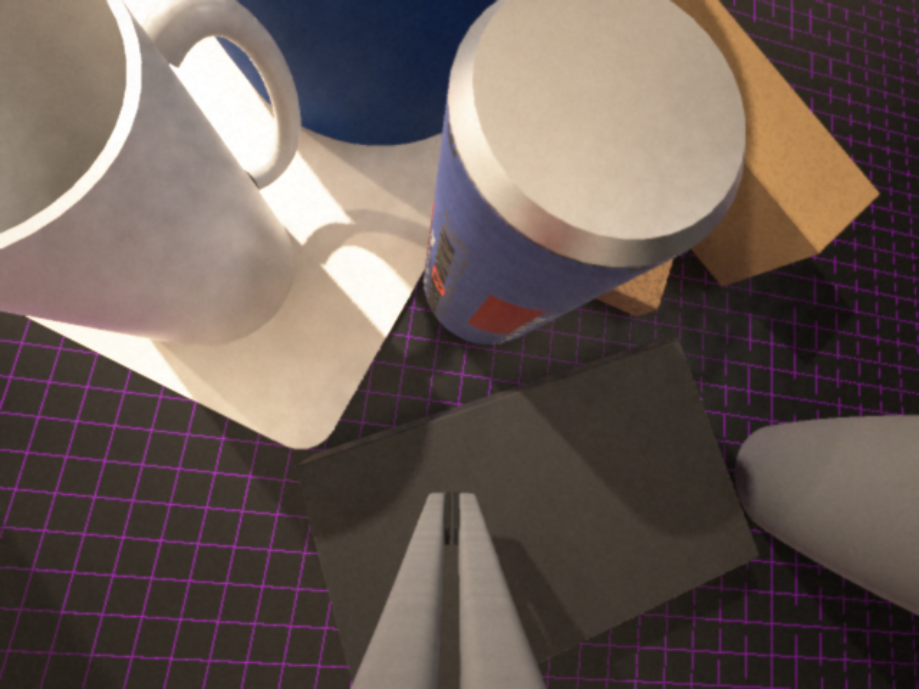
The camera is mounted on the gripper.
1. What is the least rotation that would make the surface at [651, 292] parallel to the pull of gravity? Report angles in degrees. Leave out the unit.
90
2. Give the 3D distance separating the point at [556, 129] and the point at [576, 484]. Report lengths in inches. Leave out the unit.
5.3
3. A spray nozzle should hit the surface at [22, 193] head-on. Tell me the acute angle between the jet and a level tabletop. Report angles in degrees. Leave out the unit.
1
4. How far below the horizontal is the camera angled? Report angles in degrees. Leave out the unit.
79
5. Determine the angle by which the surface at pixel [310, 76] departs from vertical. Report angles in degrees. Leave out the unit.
7
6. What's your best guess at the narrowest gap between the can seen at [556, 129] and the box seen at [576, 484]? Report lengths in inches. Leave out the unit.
0.9
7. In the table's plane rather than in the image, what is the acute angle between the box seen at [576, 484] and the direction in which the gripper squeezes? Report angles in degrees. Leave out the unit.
19
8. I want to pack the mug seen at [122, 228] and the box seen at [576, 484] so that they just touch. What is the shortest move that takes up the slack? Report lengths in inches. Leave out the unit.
2.5
